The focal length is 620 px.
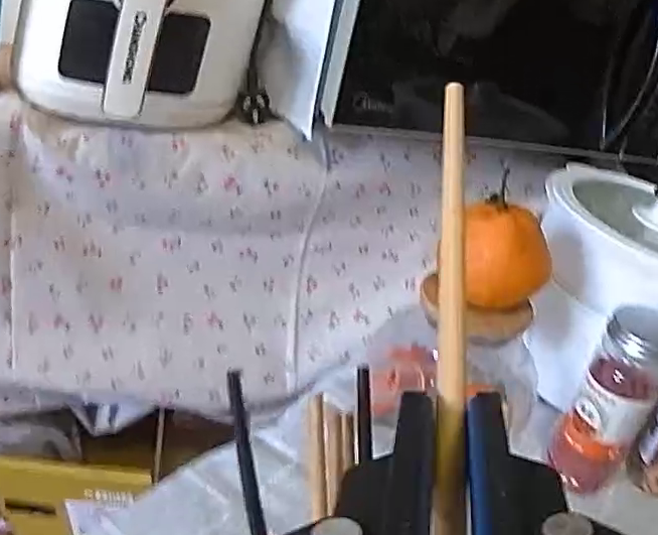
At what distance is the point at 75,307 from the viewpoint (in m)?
0.557

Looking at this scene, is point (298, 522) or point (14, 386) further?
point (14, 386)

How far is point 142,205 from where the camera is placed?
547 mm

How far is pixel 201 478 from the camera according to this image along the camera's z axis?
39.9 cm

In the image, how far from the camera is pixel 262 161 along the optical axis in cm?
56.8

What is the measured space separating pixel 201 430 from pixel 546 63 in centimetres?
53.2

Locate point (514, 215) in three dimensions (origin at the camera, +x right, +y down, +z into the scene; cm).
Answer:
(12.1, -3.5, 39.3)

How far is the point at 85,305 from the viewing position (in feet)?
1.839

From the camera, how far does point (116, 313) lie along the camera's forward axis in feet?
1.890

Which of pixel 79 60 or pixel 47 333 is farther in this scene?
pixel 47 333

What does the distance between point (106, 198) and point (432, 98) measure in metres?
0.311

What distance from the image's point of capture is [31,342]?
1.775ft

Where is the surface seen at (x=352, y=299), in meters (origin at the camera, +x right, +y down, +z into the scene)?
(0.025, 0.034, 0.667)

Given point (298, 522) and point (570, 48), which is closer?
point (298, 522)

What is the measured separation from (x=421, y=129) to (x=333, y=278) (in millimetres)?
186

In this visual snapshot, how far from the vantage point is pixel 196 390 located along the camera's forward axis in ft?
1.972

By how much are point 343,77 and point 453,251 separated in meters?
0.380

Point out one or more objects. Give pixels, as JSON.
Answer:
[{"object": "wooden chopstick", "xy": [449, 529]}]
